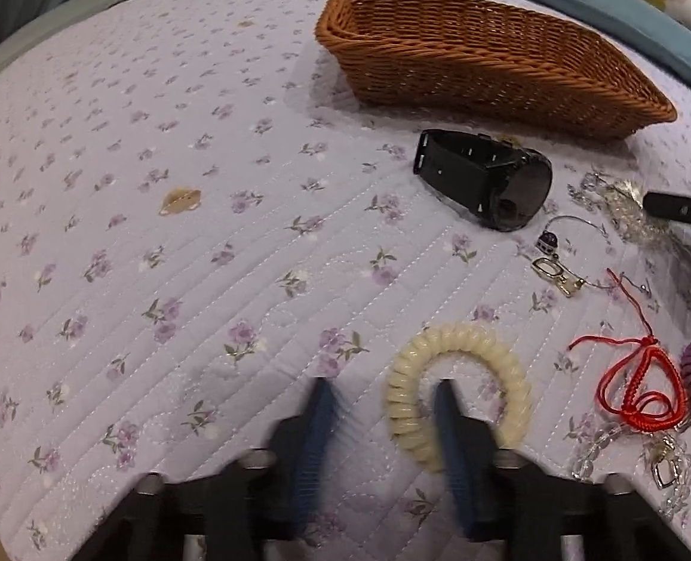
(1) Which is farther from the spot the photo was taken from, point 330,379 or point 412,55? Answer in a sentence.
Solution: Point 412,55 lies farther out.
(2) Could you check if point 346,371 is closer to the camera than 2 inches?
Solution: nope
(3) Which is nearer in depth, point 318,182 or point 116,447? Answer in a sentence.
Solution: Point 116,447 is in front.
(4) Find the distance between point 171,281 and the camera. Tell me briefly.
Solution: Somewhere near 5.7 inches.
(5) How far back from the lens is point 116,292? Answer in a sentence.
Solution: The camera is 5.5 inches from point 116,292.
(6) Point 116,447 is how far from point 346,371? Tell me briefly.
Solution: Around 3.6 inches, point to point.
